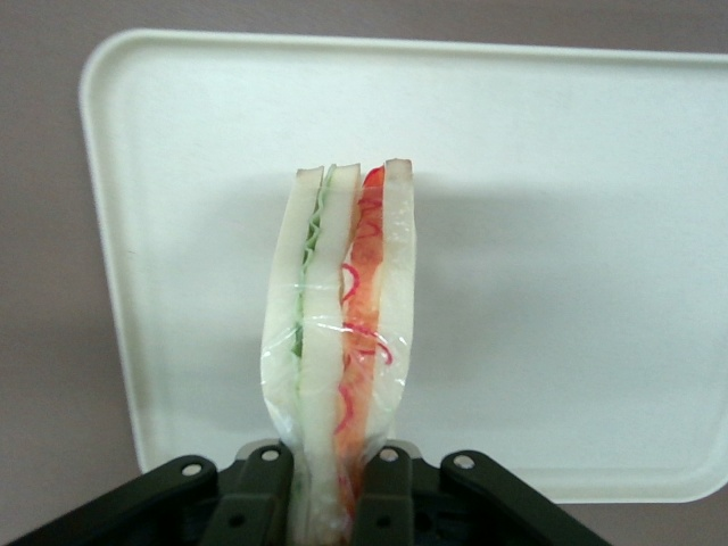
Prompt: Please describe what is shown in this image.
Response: A black gripper holds a sandwich in clear wrapping, with green and orange-red fillings, above a white tray on a greyish-brown surface.

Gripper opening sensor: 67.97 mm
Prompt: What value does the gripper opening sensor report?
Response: The gripper opening sensor reports 67.97 mm.

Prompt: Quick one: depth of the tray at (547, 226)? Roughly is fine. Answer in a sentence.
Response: I'd say 24 cm.

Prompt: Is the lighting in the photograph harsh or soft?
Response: The lighting is soft, with only diffuse shadows.

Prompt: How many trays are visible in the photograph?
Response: One tray is visible.

